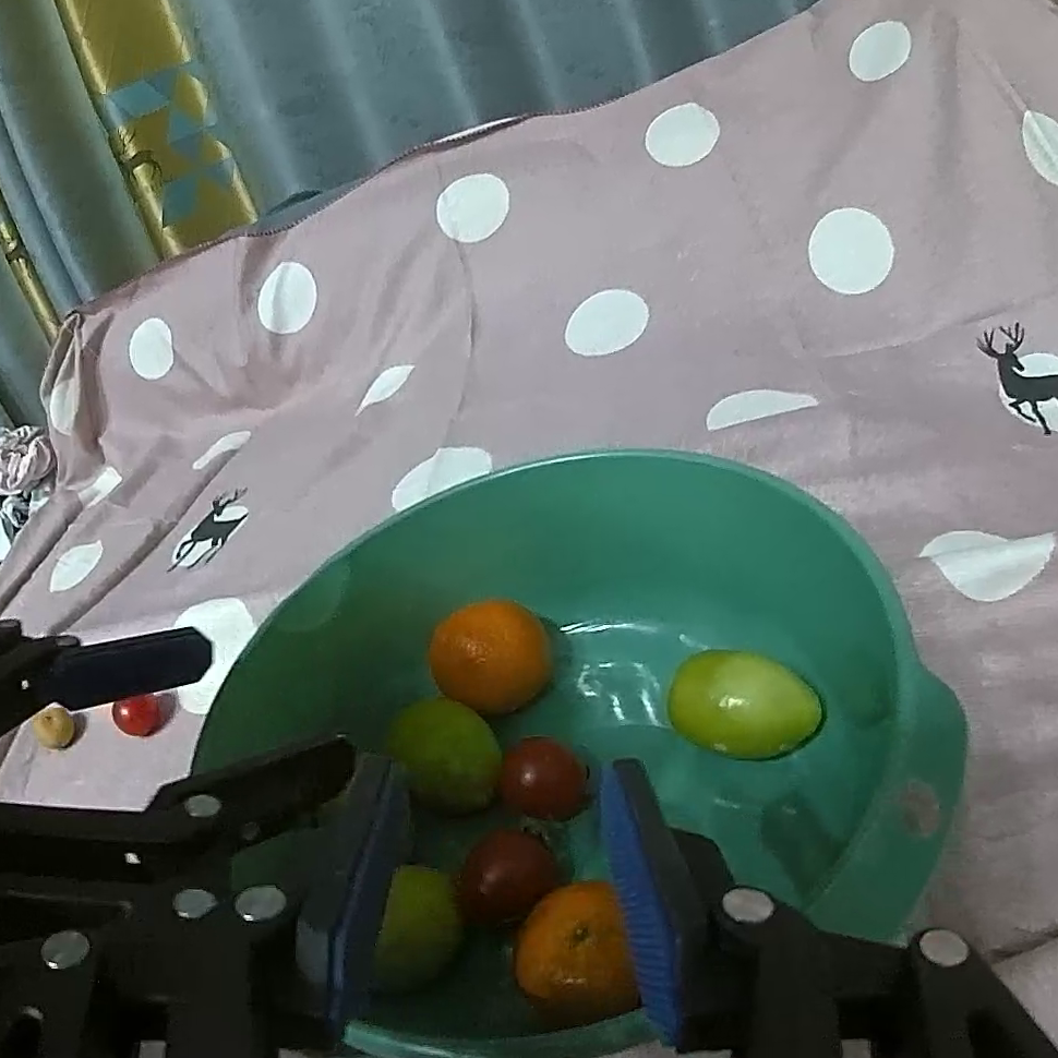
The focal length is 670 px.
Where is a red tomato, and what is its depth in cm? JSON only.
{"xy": [542, 780], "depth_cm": 21.0}
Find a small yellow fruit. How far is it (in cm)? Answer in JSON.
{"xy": [63, 725], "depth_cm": 34.4}
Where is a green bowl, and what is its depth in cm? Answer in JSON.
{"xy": [651, 558], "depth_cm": 24.6}
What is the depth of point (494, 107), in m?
0.772
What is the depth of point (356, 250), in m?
0.559
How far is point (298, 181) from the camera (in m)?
0.851
